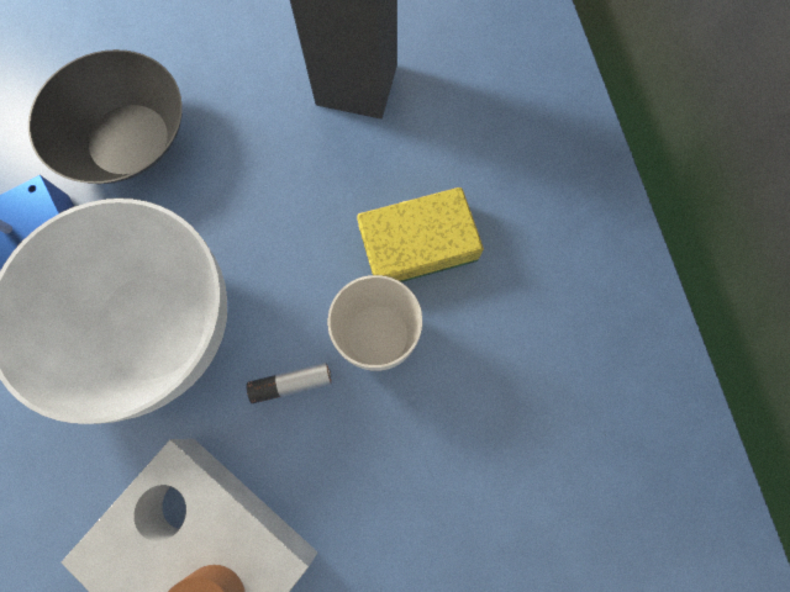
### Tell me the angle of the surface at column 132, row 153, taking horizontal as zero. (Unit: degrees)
0

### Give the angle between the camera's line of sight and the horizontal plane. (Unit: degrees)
75

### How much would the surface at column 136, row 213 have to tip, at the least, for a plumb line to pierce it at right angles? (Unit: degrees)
82

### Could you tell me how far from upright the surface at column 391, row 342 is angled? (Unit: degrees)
90

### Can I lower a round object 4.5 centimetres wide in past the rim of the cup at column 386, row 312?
Yes

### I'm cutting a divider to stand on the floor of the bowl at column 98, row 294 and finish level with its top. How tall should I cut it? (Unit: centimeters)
7.2

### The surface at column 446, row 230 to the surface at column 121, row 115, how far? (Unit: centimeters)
32.8

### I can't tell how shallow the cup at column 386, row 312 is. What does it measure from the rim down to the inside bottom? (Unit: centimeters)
5.8

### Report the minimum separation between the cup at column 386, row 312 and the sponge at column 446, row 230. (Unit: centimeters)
0.8

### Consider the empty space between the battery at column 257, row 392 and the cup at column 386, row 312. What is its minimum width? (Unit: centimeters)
1.8

